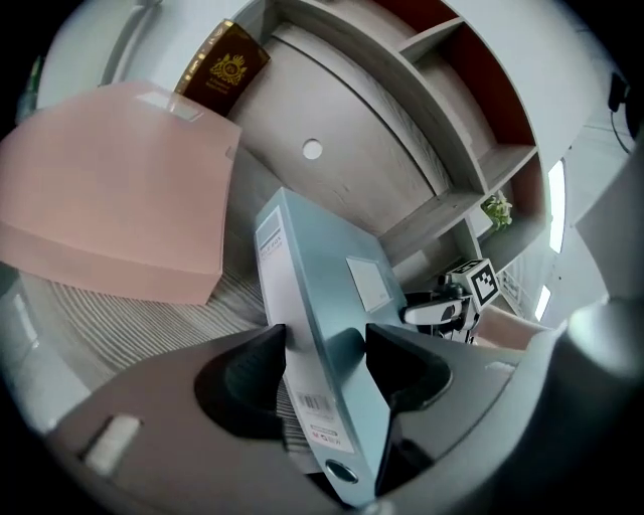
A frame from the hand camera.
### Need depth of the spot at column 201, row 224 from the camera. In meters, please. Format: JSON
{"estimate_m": 0.083}

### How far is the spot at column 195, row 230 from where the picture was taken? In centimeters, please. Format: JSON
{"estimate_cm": 7.7}

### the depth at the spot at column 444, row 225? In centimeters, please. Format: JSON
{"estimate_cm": 25.5}

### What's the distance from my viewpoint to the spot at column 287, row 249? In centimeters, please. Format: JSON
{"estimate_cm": 9.9}

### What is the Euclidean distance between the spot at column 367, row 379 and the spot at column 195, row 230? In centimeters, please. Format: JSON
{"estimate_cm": 14.4}

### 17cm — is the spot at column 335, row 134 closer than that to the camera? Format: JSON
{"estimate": false}

